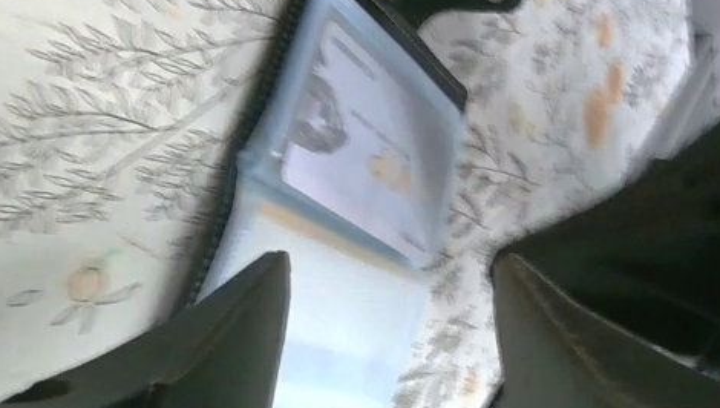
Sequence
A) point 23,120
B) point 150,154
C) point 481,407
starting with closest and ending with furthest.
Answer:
point 23,120 < point 150,154 < point 481,407

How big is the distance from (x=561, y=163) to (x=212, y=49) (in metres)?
0.244

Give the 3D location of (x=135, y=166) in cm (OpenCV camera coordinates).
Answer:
(-5.7, -1.0, 17.1)

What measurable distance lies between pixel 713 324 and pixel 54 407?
21.4 centimetres

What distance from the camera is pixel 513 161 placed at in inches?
12.88

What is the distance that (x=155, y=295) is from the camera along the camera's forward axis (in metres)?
0.179

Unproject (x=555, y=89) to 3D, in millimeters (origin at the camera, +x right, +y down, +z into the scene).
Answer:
(109, -64, 359)

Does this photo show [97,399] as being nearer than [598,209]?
Yes

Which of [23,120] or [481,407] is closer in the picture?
[23,120]

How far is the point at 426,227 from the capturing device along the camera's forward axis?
0.251m

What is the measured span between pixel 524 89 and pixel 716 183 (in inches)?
5.77

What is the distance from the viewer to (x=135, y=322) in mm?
175

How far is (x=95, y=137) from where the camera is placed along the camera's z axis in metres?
0.162

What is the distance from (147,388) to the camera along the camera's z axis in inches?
3.06

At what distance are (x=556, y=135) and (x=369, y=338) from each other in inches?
7.33

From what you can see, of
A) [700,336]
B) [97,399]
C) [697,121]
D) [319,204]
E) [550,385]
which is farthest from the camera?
[697,121]

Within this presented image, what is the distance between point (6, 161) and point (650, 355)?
13.4 cm

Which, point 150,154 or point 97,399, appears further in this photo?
point 150,154

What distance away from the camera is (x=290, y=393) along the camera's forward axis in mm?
212

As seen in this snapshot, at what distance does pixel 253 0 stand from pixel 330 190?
6.1 centimetres

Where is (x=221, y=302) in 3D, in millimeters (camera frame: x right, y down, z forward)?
(-23, 16, 111)

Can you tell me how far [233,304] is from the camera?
0.113m

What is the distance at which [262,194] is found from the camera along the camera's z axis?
0.188m
